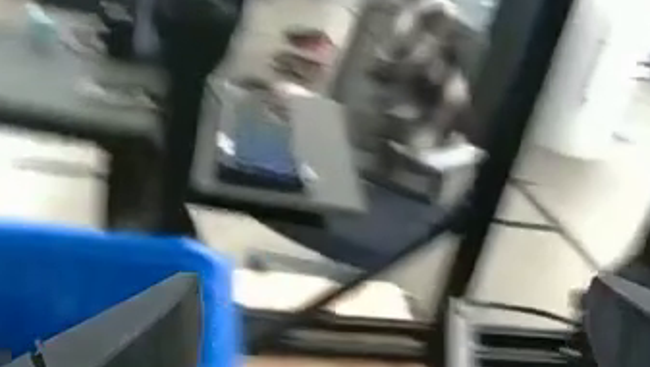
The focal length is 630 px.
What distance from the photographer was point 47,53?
111.3 cm

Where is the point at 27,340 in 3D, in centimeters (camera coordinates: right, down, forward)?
(-26.9, 14.2, 56.8)

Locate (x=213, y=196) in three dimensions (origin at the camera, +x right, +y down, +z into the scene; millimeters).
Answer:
(-178, 20, 1002)

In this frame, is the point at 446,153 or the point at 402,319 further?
the point at 446,153

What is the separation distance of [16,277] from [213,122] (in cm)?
66.3

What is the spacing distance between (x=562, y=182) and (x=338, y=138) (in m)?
2.766

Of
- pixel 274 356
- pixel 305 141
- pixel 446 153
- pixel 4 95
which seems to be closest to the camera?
pixel 274 356

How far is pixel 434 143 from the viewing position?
75.95 inches

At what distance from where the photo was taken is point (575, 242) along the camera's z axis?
303.5cm

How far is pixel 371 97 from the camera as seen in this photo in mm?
2025

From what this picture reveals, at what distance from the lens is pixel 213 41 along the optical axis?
58.3 centimetres

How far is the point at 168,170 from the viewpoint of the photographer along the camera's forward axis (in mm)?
641

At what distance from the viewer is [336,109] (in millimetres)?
1476

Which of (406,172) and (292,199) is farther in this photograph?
(406,172)

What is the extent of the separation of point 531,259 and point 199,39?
98.54 inches

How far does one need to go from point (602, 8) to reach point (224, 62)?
12.295 feet

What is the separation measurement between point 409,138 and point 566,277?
1230 millimetres

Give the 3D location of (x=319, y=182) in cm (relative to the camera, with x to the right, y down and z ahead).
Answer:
(-1.0, -0.2, 108.1)

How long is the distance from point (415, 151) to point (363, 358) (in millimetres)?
1212

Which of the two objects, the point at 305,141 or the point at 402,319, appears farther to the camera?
the point at 305,141

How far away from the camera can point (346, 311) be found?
0.839m

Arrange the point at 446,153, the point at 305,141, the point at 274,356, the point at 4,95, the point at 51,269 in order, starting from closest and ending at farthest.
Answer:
the point at 51,269 → the point at 274,356 → the point at 4,95 → the point at 305,141 → the point at 446,153

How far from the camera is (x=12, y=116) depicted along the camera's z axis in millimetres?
915
